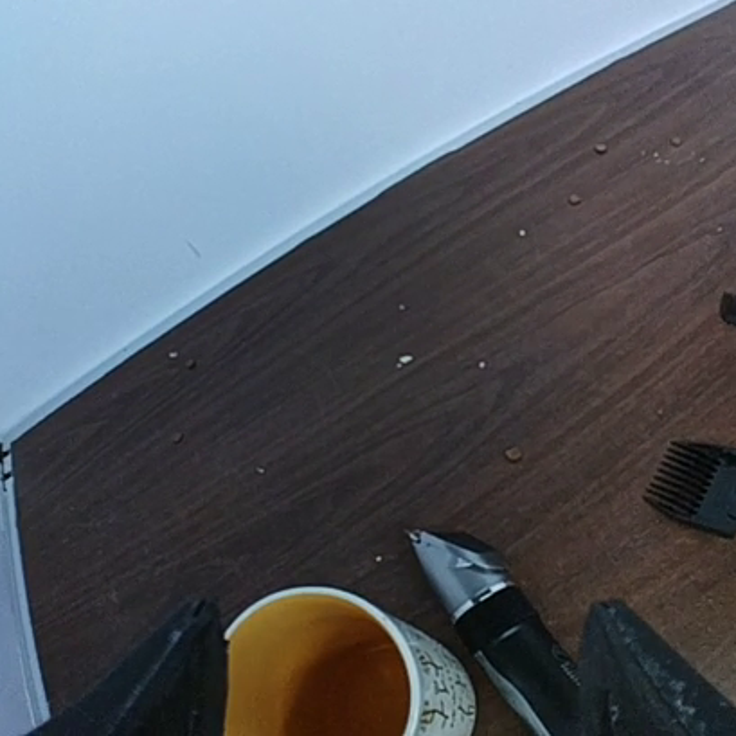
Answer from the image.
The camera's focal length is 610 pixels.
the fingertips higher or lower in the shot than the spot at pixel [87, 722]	higher
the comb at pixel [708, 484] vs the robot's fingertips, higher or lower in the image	higher
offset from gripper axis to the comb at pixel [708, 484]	171 mm to the right and 120 mm down
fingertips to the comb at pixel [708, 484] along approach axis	176 mm
